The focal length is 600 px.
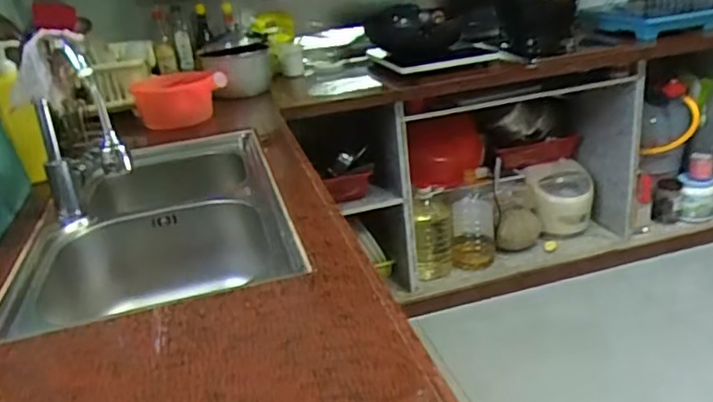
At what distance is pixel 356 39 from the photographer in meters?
2.42

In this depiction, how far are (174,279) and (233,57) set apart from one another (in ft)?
2.71

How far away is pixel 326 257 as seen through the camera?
824 millimetres

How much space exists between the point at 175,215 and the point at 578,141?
6.141 feet

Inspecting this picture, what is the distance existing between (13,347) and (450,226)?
1755 millimetres

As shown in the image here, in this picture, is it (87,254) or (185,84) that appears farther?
(185,84)

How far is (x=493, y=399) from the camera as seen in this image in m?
1.92

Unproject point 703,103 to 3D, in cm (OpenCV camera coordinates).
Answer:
(135.3, -37.9, 231.7)

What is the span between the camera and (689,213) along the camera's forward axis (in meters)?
2.50

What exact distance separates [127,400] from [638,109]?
2.04 meters

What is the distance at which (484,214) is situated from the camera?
7.752ft

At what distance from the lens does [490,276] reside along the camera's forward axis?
2262mm

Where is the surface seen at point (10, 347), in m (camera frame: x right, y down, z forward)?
(-0.398, 0.168, 0.700)

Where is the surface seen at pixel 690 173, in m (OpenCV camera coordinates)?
(1.389, -0.114, 2.475)

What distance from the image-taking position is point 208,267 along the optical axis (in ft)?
3.90

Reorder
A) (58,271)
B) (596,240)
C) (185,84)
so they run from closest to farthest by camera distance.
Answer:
(58,271)
(185,84)
(596,240)

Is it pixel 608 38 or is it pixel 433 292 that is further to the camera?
pixel 608 38

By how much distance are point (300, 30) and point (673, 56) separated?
4.468 ft

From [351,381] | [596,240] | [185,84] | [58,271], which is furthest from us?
[596,240]

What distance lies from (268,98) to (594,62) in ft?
3.69

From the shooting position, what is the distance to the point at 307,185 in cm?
109.1

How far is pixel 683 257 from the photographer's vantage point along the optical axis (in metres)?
2.48

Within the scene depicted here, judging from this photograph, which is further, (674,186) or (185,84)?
(674,186)
